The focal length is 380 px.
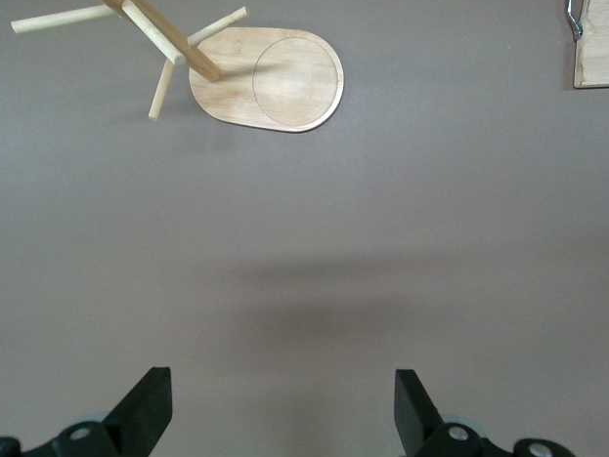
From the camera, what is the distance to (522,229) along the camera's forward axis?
53.6cm

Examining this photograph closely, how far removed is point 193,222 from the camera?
1.876 feet

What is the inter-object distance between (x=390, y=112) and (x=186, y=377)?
1.692ft

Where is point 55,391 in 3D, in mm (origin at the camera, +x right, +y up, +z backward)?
(-419, -274, -632)

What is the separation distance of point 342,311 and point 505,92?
385mm

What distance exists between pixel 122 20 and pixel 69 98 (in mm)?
137

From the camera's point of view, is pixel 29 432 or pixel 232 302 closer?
pixel 232 302

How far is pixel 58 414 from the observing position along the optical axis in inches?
25.12

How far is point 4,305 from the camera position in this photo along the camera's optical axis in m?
0.615

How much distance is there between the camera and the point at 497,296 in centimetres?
55.3

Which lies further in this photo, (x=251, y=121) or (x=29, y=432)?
(x=29, y=432)

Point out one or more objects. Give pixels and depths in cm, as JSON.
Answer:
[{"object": "mug tree", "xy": [271, 82], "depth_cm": 53.0}]

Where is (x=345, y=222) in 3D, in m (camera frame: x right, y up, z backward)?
(0.060, 0.009, -0.554)

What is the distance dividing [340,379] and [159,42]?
51.3 centimetres

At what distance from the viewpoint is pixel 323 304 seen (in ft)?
1.884

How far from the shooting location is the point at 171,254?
0.581 metres

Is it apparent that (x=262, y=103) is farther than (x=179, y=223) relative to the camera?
No

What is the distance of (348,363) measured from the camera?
1.919 ft
